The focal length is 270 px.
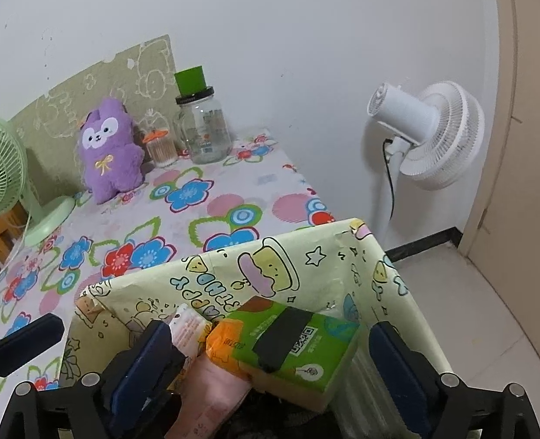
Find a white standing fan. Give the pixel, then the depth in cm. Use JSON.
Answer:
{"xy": [428, 136], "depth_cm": 52.1}

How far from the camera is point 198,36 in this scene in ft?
1.559

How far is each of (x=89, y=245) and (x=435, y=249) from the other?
1392 millimetres

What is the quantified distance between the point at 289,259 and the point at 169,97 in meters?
0.545

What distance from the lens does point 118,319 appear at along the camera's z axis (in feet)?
0.540

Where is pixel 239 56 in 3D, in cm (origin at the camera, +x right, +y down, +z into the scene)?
(-6.8, -37.5, 52.7)

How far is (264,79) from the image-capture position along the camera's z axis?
57.2 cm

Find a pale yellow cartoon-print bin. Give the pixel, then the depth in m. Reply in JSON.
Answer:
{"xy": [285, 266], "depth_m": 0.166}

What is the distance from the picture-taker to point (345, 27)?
52.0cm

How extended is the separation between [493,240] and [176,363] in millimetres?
1278

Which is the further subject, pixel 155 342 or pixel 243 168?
pixel 243 168

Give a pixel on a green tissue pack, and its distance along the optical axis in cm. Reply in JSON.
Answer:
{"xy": [298, 344], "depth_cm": 12.0}

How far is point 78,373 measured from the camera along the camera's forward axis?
0.351 ft

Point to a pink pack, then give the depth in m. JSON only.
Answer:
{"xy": [211, 392], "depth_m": 0.120}

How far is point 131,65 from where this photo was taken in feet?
1.538

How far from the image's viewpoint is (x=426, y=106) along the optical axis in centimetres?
50.5

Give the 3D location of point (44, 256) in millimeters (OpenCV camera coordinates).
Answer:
(-442, 55, 382)

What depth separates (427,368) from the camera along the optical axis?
2.57 inches

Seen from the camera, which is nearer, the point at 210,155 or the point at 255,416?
the point at 255,416

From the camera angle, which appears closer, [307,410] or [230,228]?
[307,410]

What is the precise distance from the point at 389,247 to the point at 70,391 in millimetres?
1151
